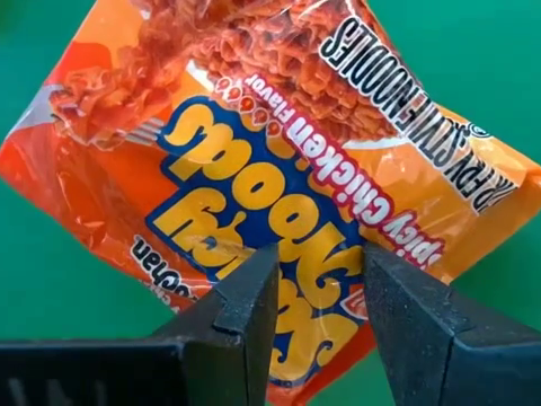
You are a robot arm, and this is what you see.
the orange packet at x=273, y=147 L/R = left
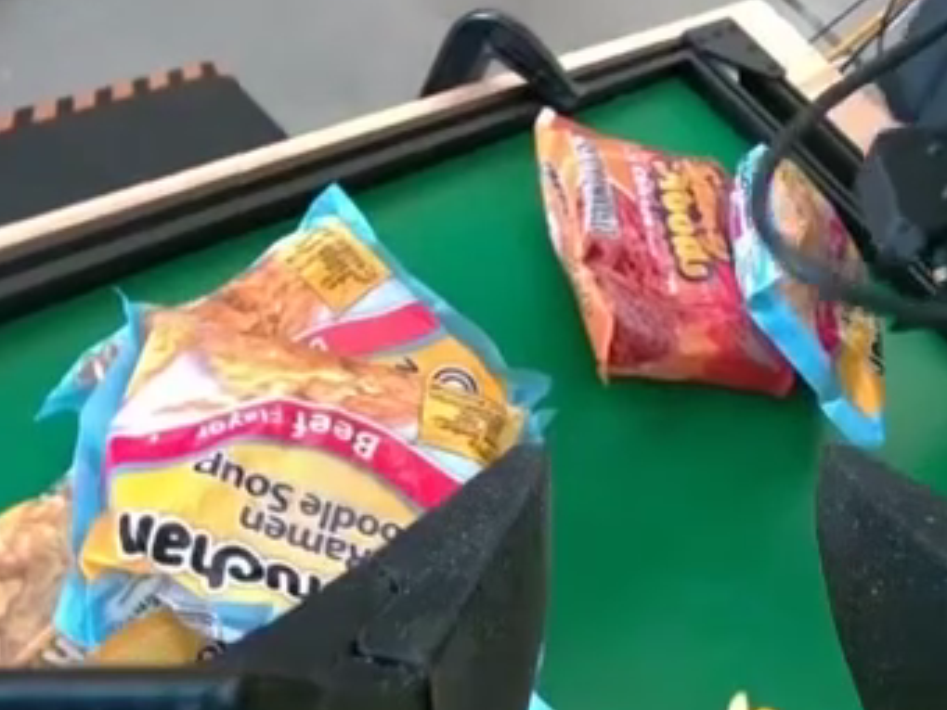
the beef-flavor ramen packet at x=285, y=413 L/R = left
